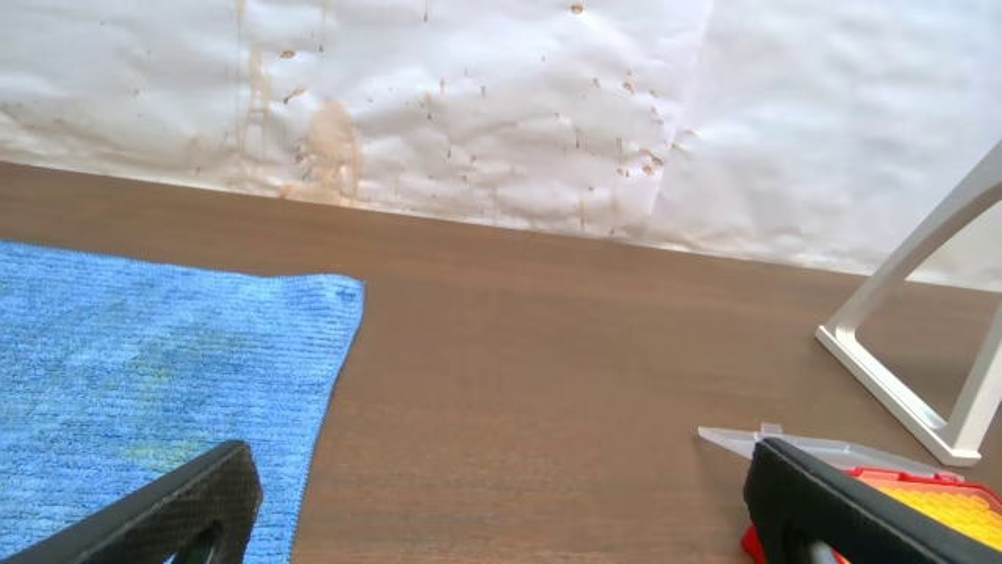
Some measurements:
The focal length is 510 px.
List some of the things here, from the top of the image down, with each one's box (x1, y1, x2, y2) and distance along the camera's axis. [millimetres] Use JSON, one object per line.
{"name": "white plastic stand", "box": [816, 143, 1002, 467], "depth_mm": 375}
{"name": "blue towel", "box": [0, 241, 363, 564], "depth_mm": 320}

